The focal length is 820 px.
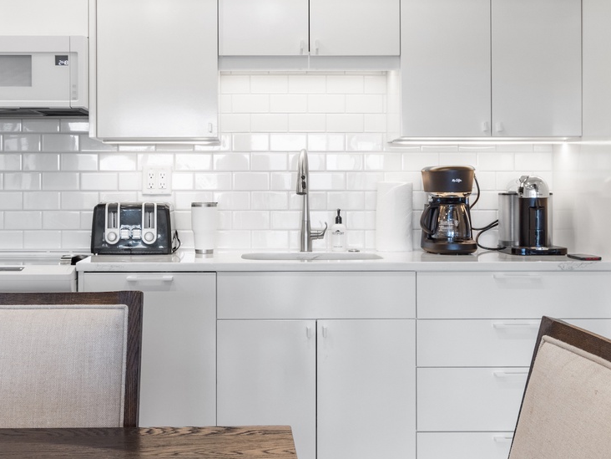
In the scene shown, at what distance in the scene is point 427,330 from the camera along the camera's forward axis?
2892mm

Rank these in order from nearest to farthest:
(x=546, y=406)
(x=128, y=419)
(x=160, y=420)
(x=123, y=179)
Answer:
1. (x=546, y=406)
2. (x=128, y=419)
3. (x=160, y=420)
4. (x=123, y=179)

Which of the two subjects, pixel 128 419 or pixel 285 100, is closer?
pixel 128 419

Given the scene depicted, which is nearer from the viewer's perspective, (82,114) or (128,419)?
(128,419)

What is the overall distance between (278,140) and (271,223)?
35 centimetres

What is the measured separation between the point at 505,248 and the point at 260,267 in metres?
1.09

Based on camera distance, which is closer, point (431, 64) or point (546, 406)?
point (546, 406)

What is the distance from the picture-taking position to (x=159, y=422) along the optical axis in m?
2.83

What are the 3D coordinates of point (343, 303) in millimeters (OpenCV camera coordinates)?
(128, 252, 2870)

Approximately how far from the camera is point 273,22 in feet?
10.2

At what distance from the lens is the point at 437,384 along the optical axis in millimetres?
2902

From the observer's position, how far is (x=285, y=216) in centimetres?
346

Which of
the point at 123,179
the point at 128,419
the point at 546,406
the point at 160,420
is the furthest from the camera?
the point at 123,179

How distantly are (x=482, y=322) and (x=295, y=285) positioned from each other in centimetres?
66

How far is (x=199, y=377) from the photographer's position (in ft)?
9.33

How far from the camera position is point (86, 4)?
304 centimetres

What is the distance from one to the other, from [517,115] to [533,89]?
12 cm

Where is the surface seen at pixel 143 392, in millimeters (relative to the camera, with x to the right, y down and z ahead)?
(-559, 560, 2830)

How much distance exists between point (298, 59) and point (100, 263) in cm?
108

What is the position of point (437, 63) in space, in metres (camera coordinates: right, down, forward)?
(0.50, -0.63, 3.15)

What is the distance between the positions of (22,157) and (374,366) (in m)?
1.68

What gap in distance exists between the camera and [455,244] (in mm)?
3148

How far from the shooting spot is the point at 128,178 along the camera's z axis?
11.1 ft
